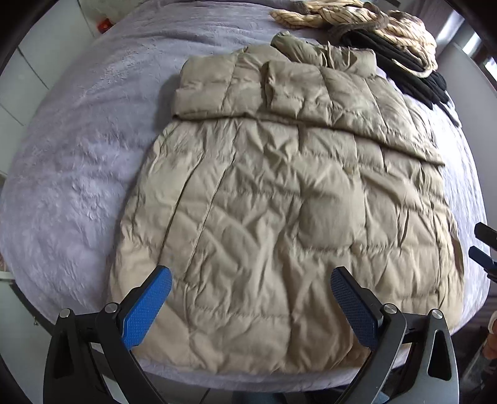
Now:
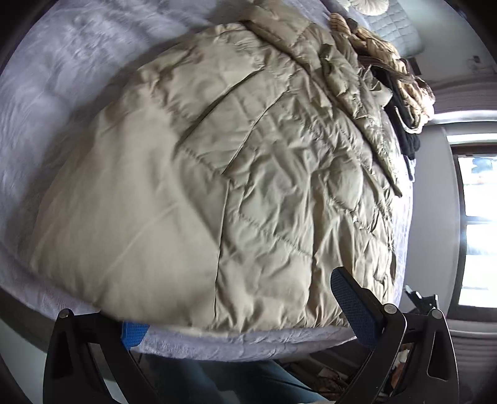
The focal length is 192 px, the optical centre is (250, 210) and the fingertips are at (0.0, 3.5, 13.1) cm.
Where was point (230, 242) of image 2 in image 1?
[192, 324]
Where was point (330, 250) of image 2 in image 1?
[311, 304]
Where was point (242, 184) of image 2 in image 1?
[196, 283]
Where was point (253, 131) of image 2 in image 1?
[202, 232]
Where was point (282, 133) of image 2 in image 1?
[232, 215]
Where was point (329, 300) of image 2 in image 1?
[314, 352]
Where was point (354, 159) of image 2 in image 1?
[335, 184]
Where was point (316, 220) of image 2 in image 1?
[287, 281]
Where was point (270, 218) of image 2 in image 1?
[222, 301]
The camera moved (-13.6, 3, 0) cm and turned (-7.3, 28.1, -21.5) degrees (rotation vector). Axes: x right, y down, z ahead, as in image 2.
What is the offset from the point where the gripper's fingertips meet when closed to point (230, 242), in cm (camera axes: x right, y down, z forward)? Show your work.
Same point in image 1: (192, 324)
Lens distortion: too large to triangulate
Depth: about 11.0 cm
Right of the camera = (x - centre x) * depth / focal length = (230 - 250) * 11.0 / 192 = -1.1 cm
Down from the camera = (y - centre y) * depth / focal length = (242 - 210) * 11.0 / 192 = 1.8 cm
Offset = (right, down, depth) - fingertips = (-1.1, 1.8, 11.0) - (0.0, 3.5, 13.1) = (-1.1, -1.7, -2.1) cm
Between the fingers? no
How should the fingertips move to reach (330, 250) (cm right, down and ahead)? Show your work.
Same point in image 1: (311, 304)
Lens distortion: noticeable, but triangulation still works here
Without the rotation = (311, 304) rotated by (7.3, -28.1, 21.5) degrees = (183, 274)
Disparity in x = 183 - 330 = -147 px
Pixels from centre = 183 - 250 = -67 px
Depth = (focal length * move right - pixels from centre * move ahead) / disparity = (192 * (-13.6) - (-67) * 0) / (-147) = (-2611.2 - 0) / (-147) = -2611.2 / (-147) = 17.8 cm
Right of the camera: about 8.1 cm
Down from the camera: about 4.0 cm
Offset = (right, down, depth) - fingertips = (8.1, 4.0, 17.8) - (0.0, 3.5, 13.1) = (8.1, 0.5, 4.7) cm
Between the fingers? no
